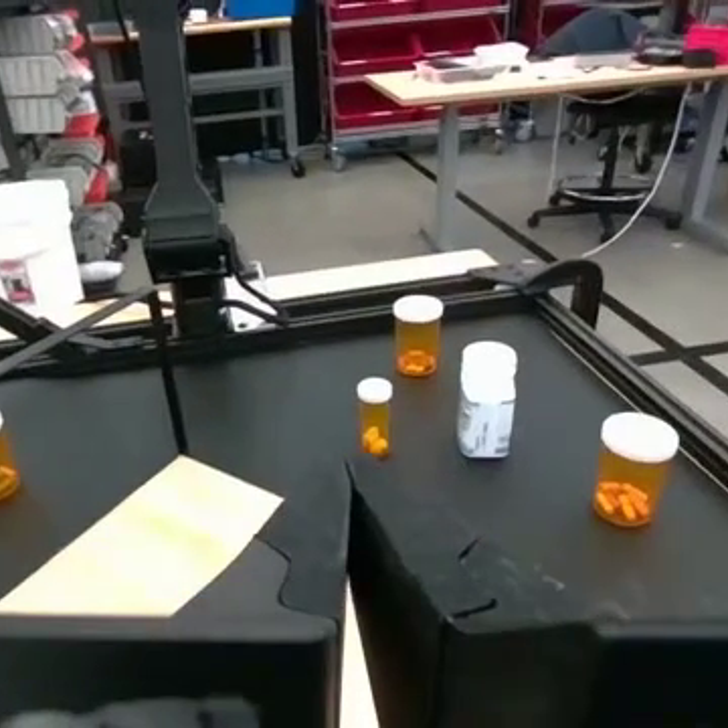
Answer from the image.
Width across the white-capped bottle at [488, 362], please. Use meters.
0.039 meters
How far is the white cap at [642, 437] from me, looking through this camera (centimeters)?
42.4 centimeters
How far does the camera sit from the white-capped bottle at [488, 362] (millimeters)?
491 millimeters
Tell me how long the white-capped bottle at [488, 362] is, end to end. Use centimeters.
9.1 centimeters
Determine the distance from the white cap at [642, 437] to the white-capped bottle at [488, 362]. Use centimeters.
11.5 centimeters
